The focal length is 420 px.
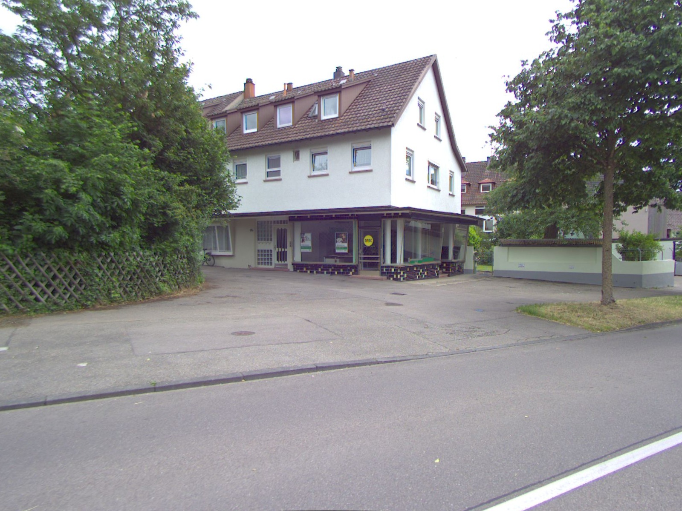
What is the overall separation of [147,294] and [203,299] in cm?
149

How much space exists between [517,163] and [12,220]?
492 inches

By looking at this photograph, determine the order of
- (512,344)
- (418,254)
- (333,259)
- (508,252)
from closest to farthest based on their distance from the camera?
(512,344), (333,259), (418,254), (508,252)

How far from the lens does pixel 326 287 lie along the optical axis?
13.8 metres

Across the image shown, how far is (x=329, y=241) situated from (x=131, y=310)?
14863 millimetres

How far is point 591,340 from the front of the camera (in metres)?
7.85

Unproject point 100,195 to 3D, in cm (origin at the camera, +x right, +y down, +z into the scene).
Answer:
(-545, -131, 937)

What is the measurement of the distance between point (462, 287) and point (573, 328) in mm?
6068

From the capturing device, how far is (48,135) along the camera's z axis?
1048 centimetres

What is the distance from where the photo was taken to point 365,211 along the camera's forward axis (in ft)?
59.9

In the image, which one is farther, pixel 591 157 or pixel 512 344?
pixel 591 157

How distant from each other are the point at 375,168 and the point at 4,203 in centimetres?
1292

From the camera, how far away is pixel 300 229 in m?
20.3

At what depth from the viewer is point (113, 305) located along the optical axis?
9077mm

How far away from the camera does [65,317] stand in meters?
7.47

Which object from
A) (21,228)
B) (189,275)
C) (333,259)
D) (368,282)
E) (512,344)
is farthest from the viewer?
(333,259)

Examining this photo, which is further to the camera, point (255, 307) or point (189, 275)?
point (189, 275)

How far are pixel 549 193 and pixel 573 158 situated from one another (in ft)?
3.54

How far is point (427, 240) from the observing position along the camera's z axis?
2237cm

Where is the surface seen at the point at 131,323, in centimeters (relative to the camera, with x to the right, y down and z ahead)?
(-367, 114, 726)

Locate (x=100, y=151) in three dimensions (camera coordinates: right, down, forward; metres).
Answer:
(-5.14, -2.14, 8.85)

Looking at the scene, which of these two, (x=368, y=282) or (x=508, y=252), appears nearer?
(x=368, y=282)

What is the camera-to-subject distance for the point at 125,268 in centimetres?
1000
